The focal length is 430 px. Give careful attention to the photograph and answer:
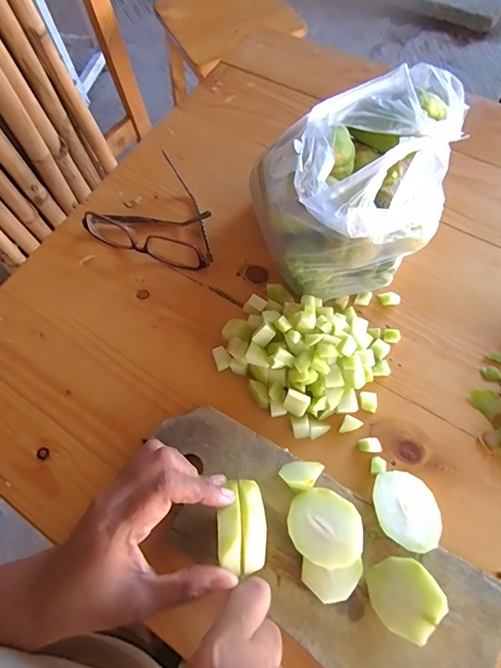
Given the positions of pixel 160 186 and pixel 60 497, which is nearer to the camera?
pixel 60 497

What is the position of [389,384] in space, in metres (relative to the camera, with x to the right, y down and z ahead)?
(0.114, 0.042, 0.352)

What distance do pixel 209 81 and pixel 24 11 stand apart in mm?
459

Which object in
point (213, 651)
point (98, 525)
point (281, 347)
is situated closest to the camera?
point (213, 651)

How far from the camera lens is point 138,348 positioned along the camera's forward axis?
380mm

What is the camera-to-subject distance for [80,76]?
1.603 meters

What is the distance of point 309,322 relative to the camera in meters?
0.326

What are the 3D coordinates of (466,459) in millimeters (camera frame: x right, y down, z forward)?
(163, 94, 323)

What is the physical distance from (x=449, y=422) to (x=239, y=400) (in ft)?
0.546

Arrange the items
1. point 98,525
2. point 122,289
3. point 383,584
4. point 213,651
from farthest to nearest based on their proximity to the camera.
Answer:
point 122,289
point 383,584
point 98,525
point 213,651

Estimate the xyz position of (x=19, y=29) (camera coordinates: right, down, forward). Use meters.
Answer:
(-0.402, -0.530, 0.753)

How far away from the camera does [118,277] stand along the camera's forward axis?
415 mm

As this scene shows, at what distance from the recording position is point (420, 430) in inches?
13.16

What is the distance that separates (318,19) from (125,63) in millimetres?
1009

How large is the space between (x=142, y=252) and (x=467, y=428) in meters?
0.321

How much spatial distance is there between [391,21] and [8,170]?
155.7cm

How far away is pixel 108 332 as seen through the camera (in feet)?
1.282

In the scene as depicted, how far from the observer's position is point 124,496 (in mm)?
256

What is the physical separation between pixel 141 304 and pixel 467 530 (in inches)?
12.61

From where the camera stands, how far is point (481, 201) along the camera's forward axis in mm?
425

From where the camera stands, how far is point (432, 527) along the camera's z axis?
0.291m

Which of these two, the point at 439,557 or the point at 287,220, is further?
the point at 287,220
